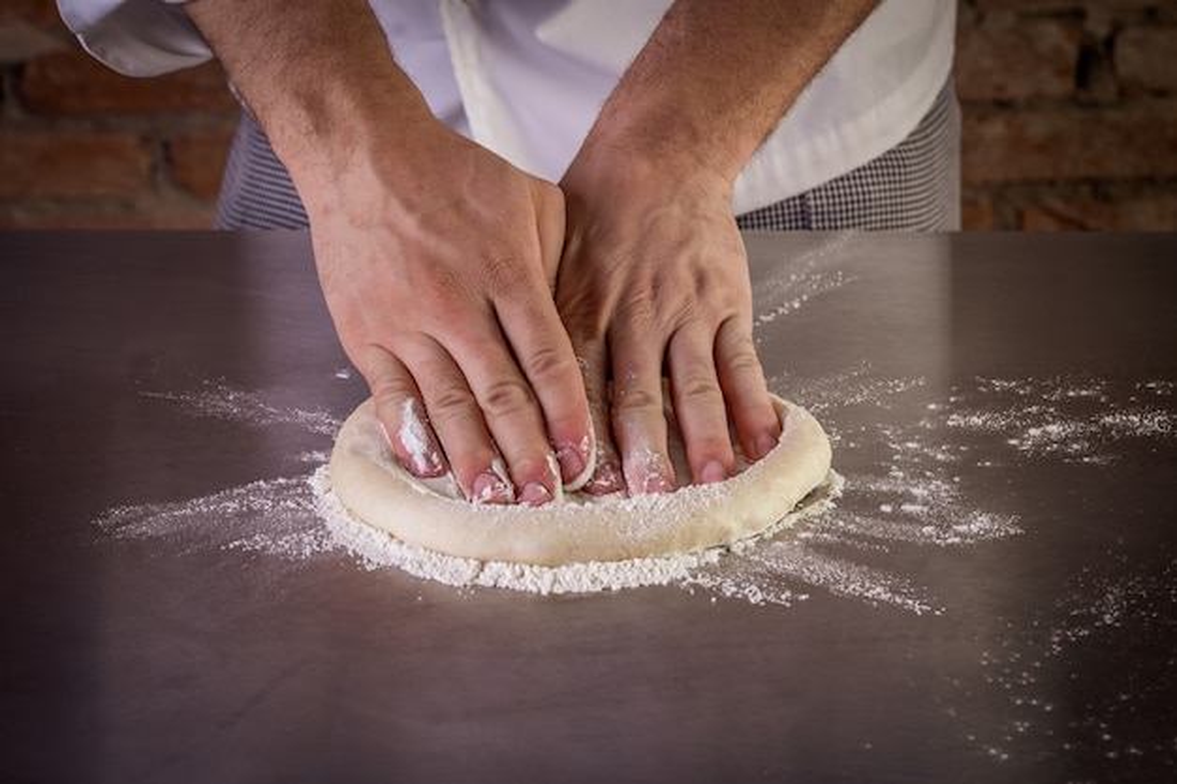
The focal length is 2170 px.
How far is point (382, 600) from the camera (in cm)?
93.9
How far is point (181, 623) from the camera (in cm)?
91.6
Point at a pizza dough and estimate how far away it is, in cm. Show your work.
Position in the image: (576, 512)
Edge pixels: (346, 504), (824, 478)
Size in the image = sqrt((824 - 346)^2 + (504 - 478)^2) = 479 px
Actual size: about 22.0 cm
Distance from the camera = focal length * actual size / size in the image = 2170 * 22.0 / 479 = 99.7 cm
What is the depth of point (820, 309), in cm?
130.4
